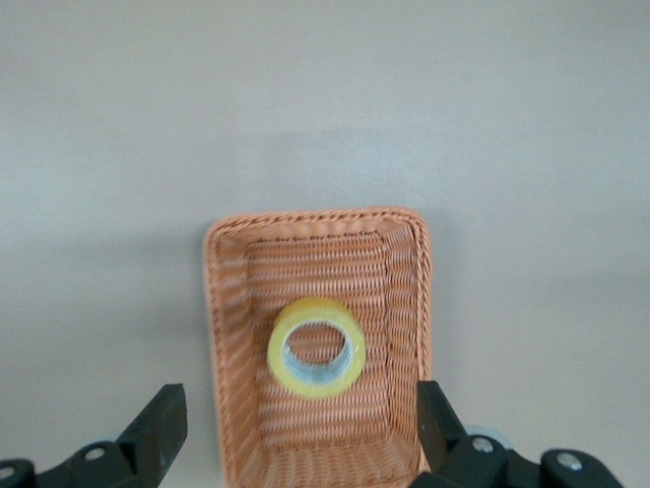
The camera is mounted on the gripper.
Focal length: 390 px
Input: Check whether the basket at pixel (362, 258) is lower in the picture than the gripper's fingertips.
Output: no
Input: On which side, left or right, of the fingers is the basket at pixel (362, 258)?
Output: right
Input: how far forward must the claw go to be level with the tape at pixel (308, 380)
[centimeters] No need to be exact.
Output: 28
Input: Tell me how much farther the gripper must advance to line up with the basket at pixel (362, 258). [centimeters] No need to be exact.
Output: 33
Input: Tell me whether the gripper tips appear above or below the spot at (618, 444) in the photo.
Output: above
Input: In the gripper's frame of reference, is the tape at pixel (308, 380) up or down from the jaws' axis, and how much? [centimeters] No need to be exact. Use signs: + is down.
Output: 13
